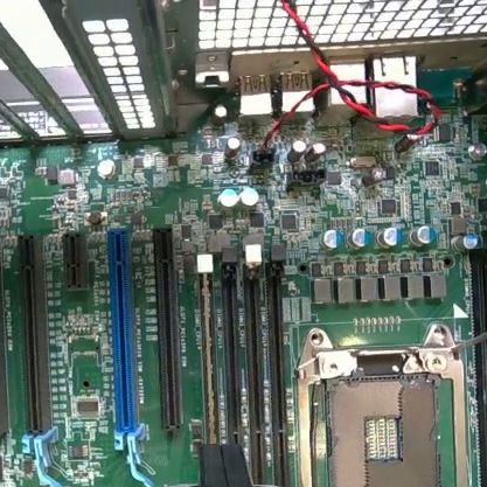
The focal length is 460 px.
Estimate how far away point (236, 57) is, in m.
0.181
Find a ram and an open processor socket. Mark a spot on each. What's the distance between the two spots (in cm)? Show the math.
Ram: pixel (207, 352), depth ≈ 20.6 cm
Open processor socket: pixel (385, 432), depth ≈ 21.2 cm
Offset in the image plane ≈ 9.2 cm
Depth offset = 21.2 - 20.6 = 0.6 cm
Total distance = √(offset in the image plane² + depth offset²) = √(9.2² + 0.6²) = 9.2 cm
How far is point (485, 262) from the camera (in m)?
0.205
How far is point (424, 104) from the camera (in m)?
0.212
